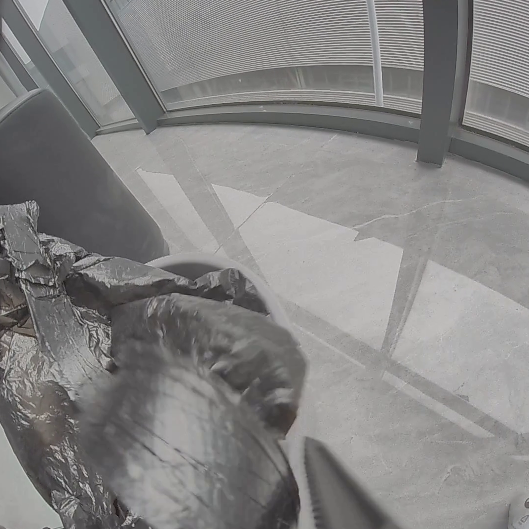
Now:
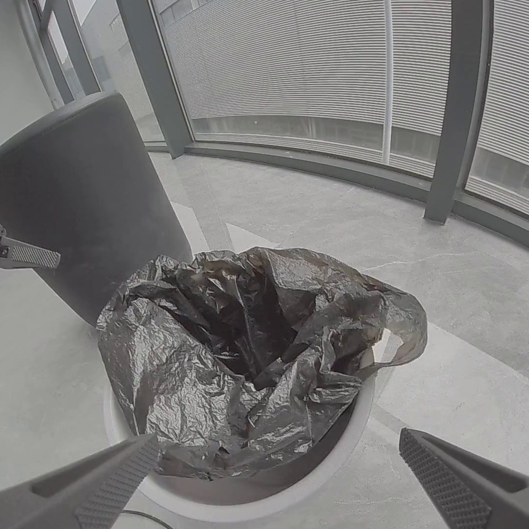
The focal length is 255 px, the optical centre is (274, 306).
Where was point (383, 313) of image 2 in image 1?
moved
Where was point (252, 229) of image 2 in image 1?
[228, 196]
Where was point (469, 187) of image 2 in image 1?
[467, 123]
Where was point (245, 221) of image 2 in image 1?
[219, 190]
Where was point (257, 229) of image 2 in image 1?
[232, 196]
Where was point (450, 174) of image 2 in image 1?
[441, 113]
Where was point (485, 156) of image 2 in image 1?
[485, 90]
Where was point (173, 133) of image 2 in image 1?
[143, 109]
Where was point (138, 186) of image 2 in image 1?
[80, 180]
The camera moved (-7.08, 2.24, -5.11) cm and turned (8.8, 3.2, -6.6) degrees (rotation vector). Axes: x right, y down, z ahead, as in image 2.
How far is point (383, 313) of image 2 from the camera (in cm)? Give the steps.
In image 1: it moved, so can't triangulate
Depth by eye ≈ 16.6 cm
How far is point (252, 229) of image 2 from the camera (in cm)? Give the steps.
In image 1: (228, 196)
Lens distortion: too large to triangulate
Depth by eye ≈ 72.5 cm
